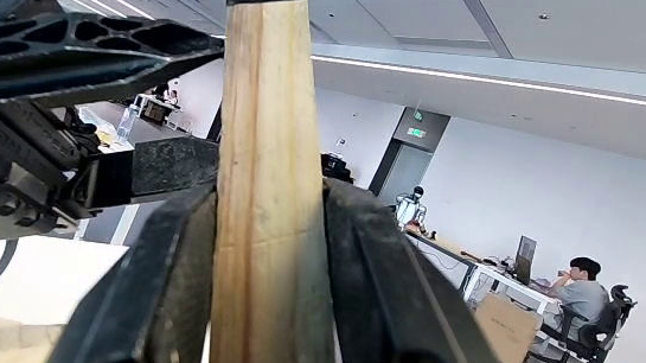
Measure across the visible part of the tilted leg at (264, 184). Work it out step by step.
True size ≈ 2.6 cm
Opposite edges: (217, 184), (323, 184)
Apparent size = 323 - 217 = 106 px
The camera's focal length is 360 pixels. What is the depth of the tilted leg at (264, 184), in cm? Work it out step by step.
Distance from the camera = focal length · true size / apparent size = 360 · 2.6 / 106 = 8.8 cm
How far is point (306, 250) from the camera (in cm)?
8.1
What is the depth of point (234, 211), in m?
0.084
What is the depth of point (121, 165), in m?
0.169
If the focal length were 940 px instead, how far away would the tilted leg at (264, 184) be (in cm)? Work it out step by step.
Distance from the camera = focal length · true size / apparent size = 940 · 2.6 / 106 = 23.1 cm
